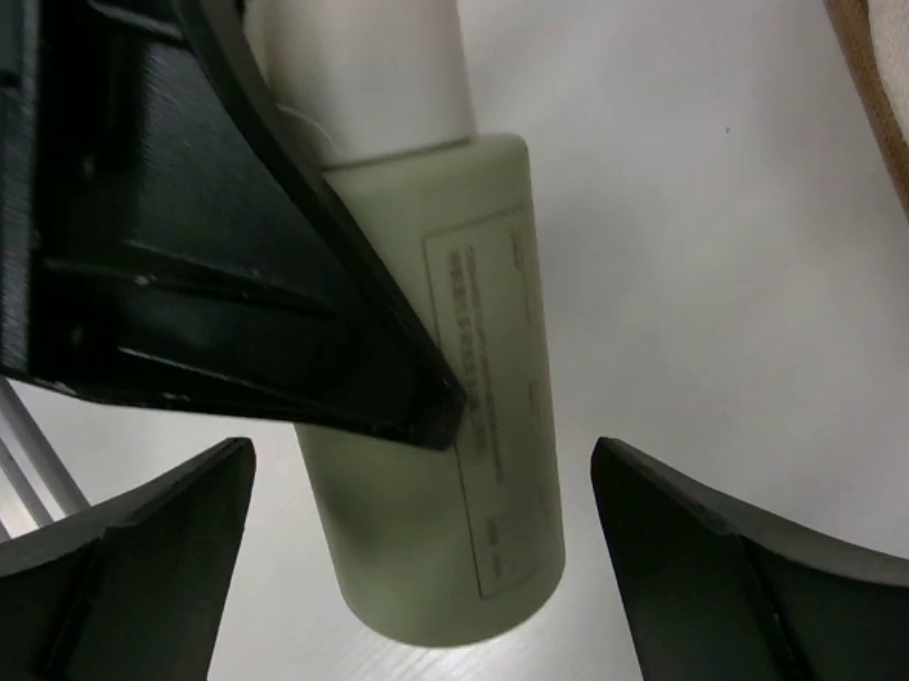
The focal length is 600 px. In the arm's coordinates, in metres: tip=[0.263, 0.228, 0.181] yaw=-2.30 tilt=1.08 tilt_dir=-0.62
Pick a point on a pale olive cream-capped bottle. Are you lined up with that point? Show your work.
Pale olive cream-capped bottle: at (459, 445)
Spot straight below the gripper: (419, 452)
Offset right in the picture ≈ 0.013 m
Offset up in the picture ≈ 0.000 m
Picture right, in the arm's axes = (cos(yaw), sin(yaw)) = (cos(-2.30), sin(-2.30)) = (-0.666, -0.746)
Picture up, in the arm's axes = (-sin(yaw), cos(yaw)) = (0.746, -0.666)
Move = offset right × picture right + offset up × picture up = 0.013 × (-0.666, -0.746) + 0.000 × (0.746, -0.666) = (-0.009, -0.010) m
Target = tip + move = (0.263, 0.228) + (-0.009, -0.010) = (0.254, 0.218) m
Distance to move = √((-0.009)² + (-0.010)²) = 0.013 m
Lined up (within 0.02 m)? 0.013 < 0.02, so yes
